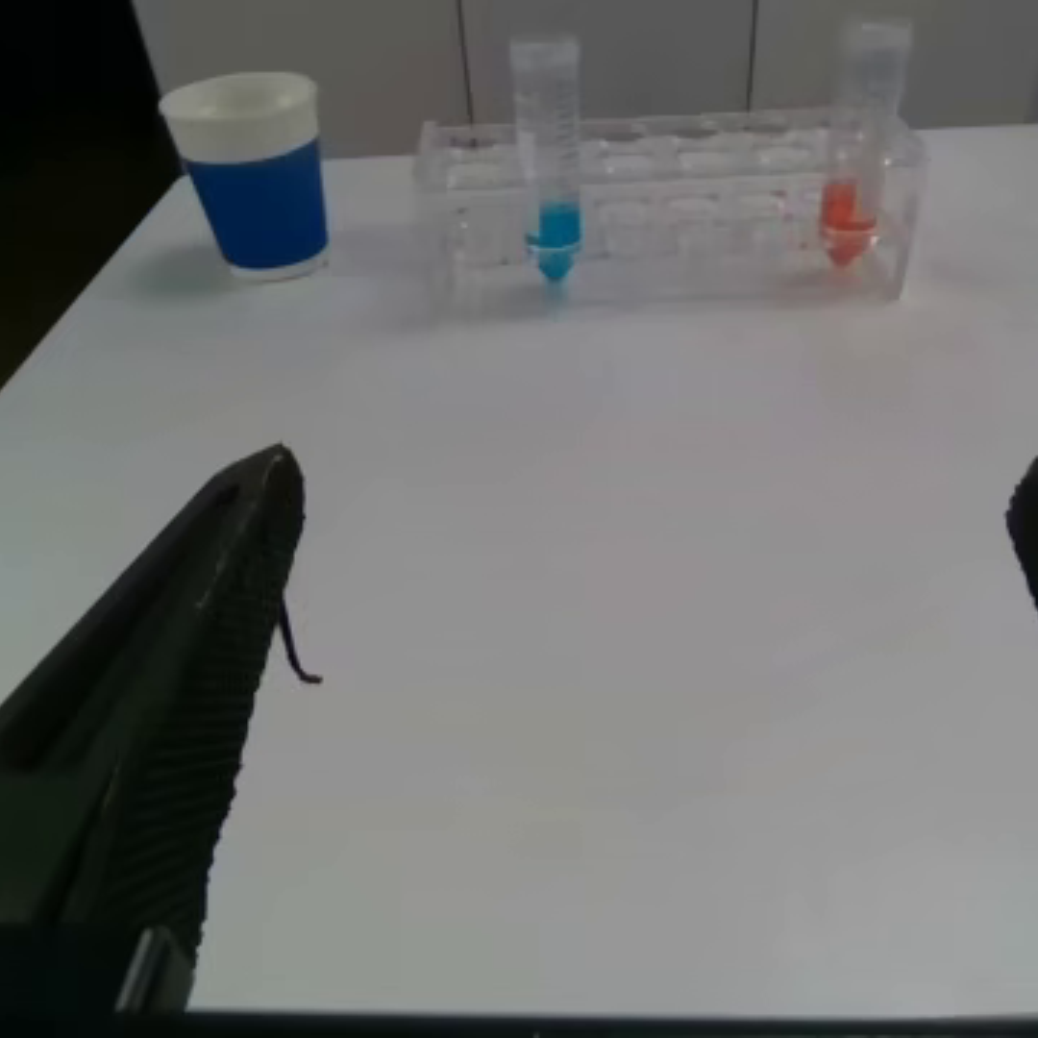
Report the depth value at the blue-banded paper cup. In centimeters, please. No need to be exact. The blue-banded paper cup sits about 44 centimeters away.
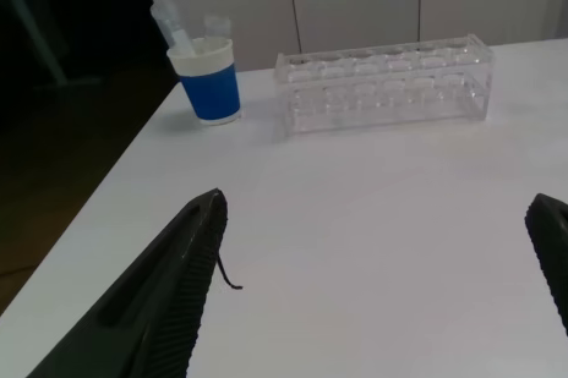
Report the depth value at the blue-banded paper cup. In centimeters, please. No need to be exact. The blue-banded paper cup sits about 46 centimeters away.
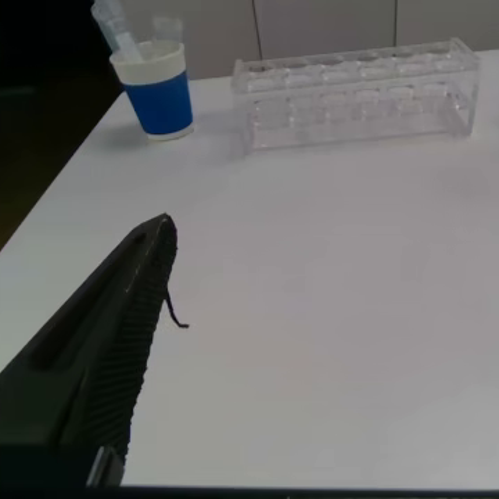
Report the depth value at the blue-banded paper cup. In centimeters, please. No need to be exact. The blue-banded paper cup sits about 46 centimeters away.
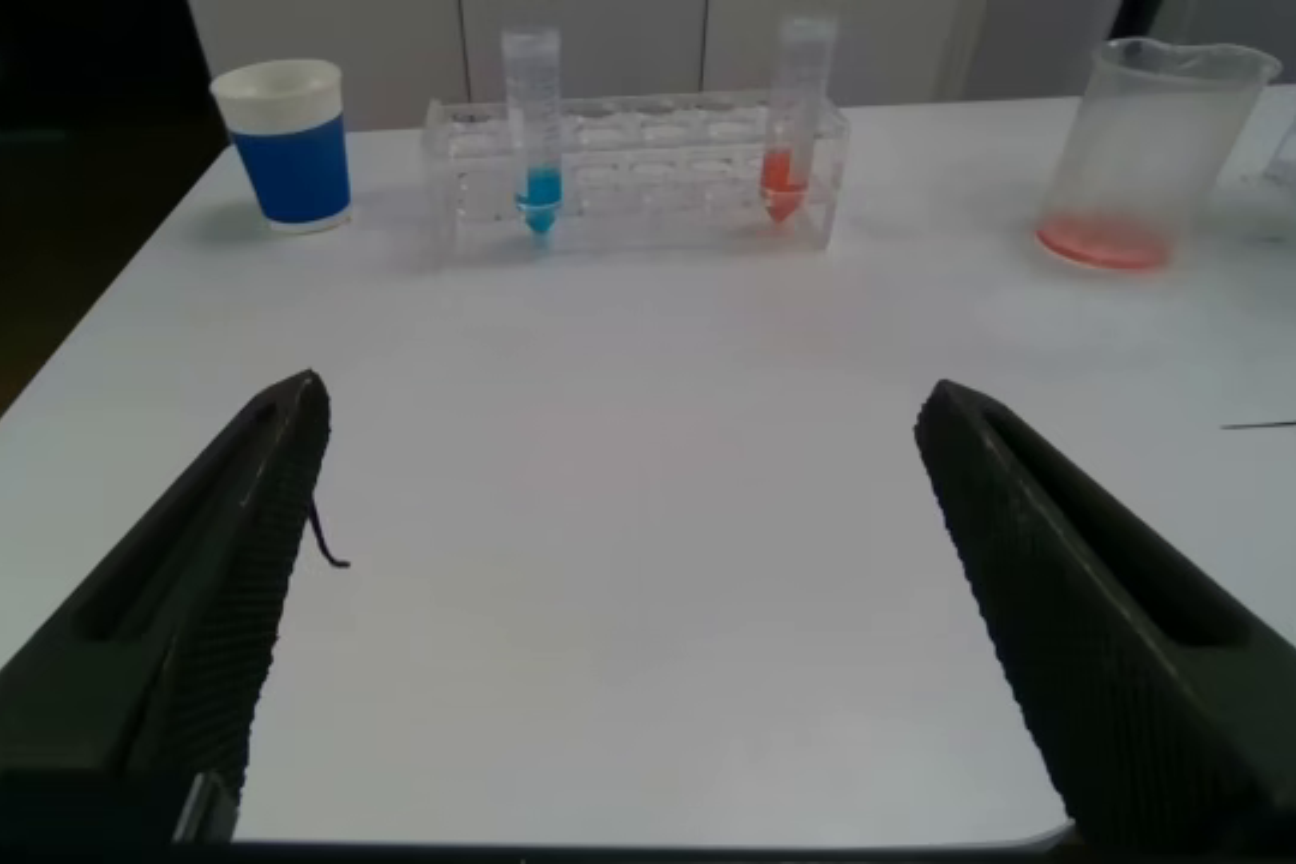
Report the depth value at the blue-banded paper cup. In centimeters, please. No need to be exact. The blue-banded paper cup sits about 44 centimeters away.
